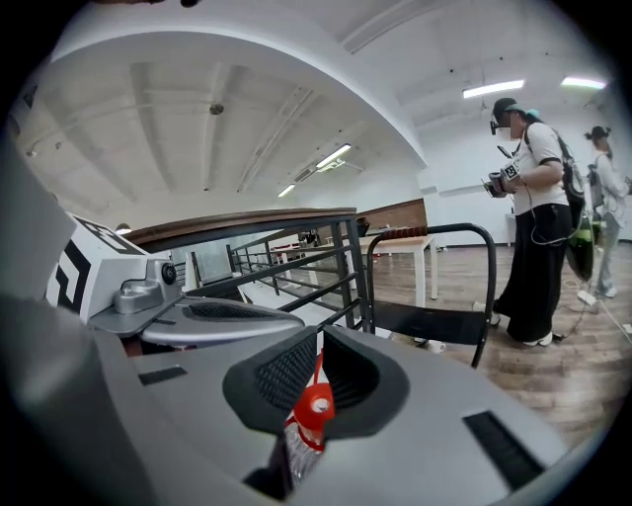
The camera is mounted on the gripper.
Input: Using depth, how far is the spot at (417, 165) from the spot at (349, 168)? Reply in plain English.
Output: The Euclidean distance from the spot at (417, 165) to the spot at (349, 168) measures 2.43 metres.
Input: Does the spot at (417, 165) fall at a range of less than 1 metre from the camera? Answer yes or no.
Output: No.
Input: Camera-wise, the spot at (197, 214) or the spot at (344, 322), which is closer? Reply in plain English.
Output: In the depth comparison of the spot at (197, 214) and the spot at (344, 322), the closer one is the spot at (344, 322).
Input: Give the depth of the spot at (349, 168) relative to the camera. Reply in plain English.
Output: The distance from the camera to the spot at (349, 168) comes out to 4.65 metres.
